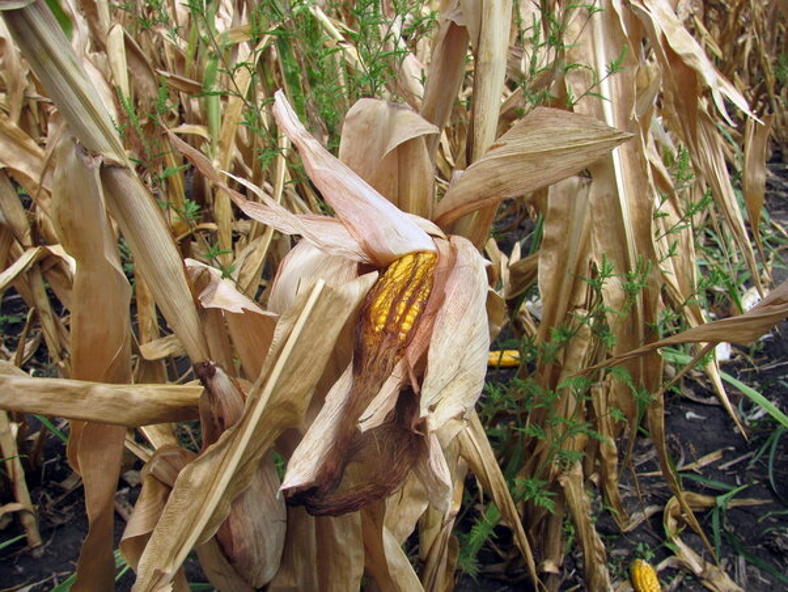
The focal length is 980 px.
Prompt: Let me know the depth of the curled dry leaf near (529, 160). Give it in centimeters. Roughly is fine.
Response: 64 centimeters

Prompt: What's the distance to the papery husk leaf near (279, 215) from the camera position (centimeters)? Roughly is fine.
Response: 63 centimeters

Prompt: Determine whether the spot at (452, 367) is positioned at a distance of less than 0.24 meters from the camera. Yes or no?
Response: No

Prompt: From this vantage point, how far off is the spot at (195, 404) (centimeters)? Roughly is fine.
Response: 65 centimeters

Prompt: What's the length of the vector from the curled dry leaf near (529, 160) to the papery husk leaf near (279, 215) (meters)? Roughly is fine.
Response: 0.17 meters

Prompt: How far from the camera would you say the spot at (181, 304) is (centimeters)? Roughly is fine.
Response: 64 centimeters

